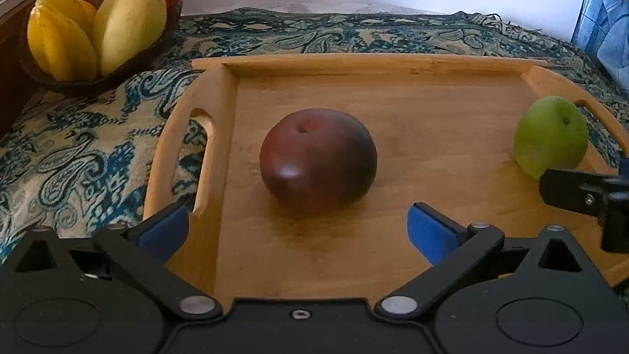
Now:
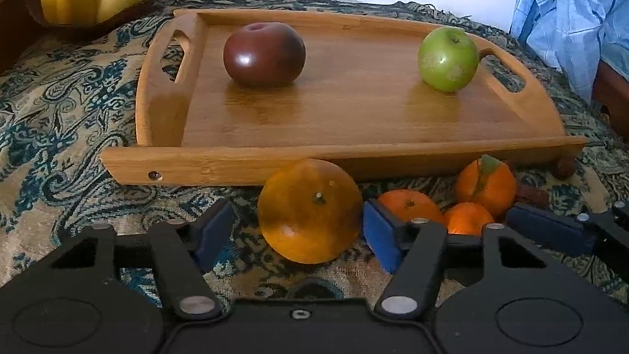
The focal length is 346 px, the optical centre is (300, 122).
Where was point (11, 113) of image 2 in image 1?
[8, 213]
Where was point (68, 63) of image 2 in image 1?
[69, 136]
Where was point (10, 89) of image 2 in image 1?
[7, 169]
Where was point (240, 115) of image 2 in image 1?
[289, 262]
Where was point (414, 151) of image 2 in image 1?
hidden
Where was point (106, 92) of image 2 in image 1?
[111, 203]
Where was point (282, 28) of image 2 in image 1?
[341, 126]
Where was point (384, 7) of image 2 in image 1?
[446, 21]
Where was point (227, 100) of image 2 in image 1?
[269, 231]
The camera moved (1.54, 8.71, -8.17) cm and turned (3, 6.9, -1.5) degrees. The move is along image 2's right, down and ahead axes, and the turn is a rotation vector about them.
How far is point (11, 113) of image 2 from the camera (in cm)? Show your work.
Match in image 1: (8, 213)
Lens distortion: too large to triangulate
Depth by eye ≈ 24.8 cm
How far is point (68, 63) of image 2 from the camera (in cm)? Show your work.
Match in image 1: (69, 136)
Lens distortion: too large to triangulate
Depth by eye ≈ 32.1 cm
